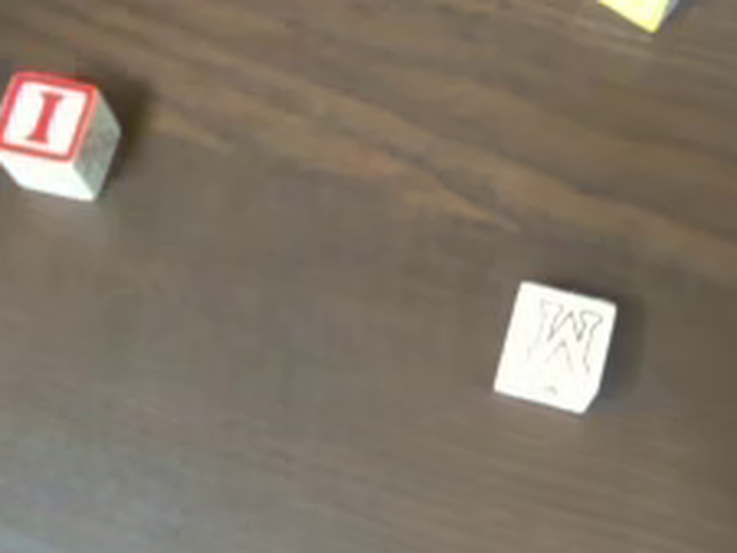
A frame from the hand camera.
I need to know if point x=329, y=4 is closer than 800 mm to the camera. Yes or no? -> Yes
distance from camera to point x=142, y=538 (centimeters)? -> Its depth is about 33.8 cm.
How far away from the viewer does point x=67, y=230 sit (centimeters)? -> Its depth is about 37.5 cm.
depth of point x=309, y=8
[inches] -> Around 15.8 in.
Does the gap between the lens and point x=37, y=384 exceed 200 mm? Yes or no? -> Yes
